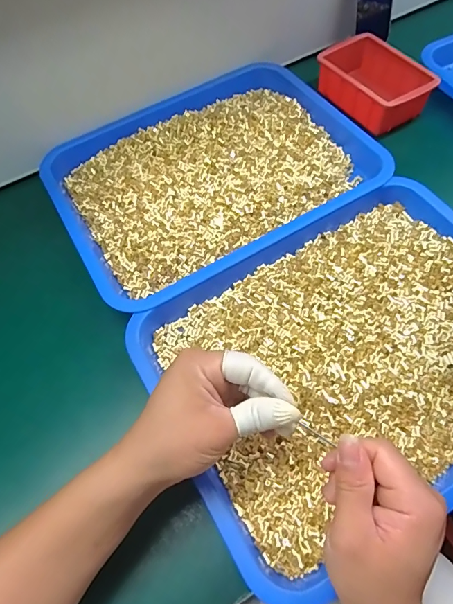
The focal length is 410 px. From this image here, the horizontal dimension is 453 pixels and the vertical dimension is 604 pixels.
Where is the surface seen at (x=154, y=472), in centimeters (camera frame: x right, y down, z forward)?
(-4.8, 11.3, 27.0)

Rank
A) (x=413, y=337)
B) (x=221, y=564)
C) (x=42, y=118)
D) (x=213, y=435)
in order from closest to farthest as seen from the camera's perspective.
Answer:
(x=213, y=435), (x=221, y=564), (x=413, y=337), (x=42, y=118)

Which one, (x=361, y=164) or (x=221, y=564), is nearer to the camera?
(x=221, y=564)

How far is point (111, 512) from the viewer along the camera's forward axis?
0.28m

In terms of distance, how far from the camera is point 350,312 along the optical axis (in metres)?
0.41

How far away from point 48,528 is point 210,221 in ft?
1.11

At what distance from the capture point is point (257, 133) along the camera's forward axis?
1.813ft

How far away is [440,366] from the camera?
1.307 feet

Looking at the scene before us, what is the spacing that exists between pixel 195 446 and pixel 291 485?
13.1 centimetres

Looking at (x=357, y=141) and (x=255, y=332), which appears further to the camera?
(x=357, y=141)

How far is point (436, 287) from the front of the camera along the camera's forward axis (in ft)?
1.44

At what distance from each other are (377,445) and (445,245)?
0.27m

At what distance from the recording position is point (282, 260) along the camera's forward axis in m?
0.46

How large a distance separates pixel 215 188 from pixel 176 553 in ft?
1.29

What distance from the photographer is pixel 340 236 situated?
47.0 cm

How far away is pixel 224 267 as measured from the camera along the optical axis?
0.44 m

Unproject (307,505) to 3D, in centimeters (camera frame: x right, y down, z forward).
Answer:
(6.9, 17.3, 34.5)

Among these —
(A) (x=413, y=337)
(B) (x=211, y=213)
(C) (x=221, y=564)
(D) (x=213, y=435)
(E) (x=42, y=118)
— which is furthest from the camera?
(E) (x=42, y=118)

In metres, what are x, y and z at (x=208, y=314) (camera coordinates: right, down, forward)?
(-0.020, 0.014, 0.442)

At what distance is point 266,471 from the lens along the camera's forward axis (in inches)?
14.00

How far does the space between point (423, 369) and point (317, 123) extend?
14.11 inches

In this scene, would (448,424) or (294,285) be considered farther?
(294,285)

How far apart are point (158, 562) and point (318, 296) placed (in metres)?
0.29
